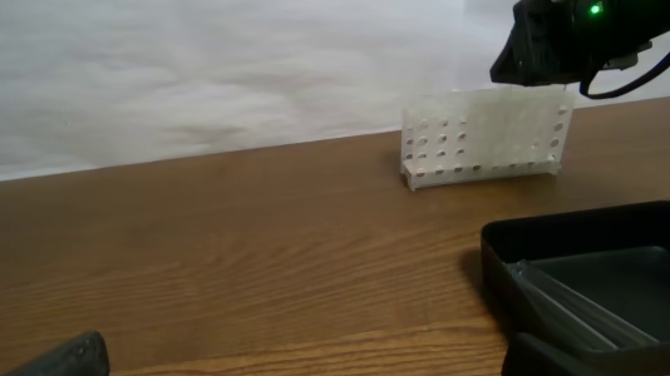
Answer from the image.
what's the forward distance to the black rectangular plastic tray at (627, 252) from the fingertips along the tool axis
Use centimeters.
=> About 23.3 centimeters.
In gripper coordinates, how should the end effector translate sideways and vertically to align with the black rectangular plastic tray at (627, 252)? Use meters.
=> Right 0.275 meters, down 0.115 meters.
